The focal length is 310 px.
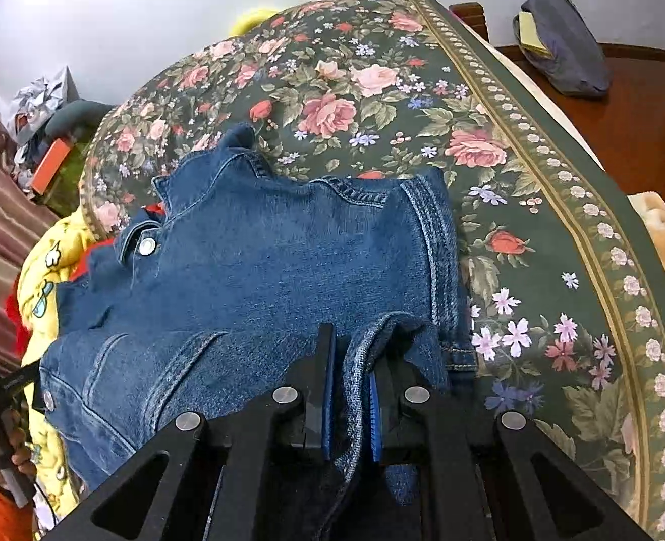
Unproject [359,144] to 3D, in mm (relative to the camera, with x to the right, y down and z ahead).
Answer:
(24, -115, 268)

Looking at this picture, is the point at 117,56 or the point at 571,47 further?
the point at 117,56

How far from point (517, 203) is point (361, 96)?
0.706 feet

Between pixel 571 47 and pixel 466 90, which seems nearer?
pixel 466 90

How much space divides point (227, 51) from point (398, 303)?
1.868ft

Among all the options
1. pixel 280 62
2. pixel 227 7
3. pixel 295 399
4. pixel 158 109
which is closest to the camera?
pixel 295 399

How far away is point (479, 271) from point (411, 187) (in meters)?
0.054

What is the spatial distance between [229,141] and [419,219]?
193mm

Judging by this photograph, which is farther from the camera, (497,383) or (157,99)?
(157,99)

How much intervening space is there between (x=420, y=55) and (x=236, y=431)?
39.8 centimetres

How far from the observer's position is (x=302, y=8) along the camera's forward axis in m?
0.382

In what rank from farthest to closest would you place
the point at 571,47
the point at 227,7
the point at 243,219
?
the point at 227,7 > the point at 571,47 > the point at 243,219

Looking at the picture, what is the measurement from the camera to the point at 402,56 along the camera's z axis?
12.02 inches

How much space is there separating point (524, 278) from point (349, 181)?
12.2 centimetres

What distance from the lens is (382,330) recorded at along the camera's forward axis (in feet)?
0.332

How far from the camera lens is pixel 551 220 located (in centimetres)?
14.9

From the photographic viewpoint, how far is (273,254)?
18.2cm

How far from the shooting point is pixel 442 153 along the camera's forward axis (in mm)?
223

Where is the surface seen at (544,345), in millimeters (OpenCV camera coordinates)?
(94, 35, 113)

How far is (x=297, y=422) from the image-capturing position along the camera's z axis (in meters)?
0.074

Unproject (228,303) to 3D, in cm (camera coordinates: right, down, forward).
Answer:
(-6.0, 1.9, 17.2)

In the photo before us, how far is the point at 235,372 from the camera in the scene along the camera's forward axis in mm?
108

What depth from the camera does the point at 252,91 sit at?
319 millimetres
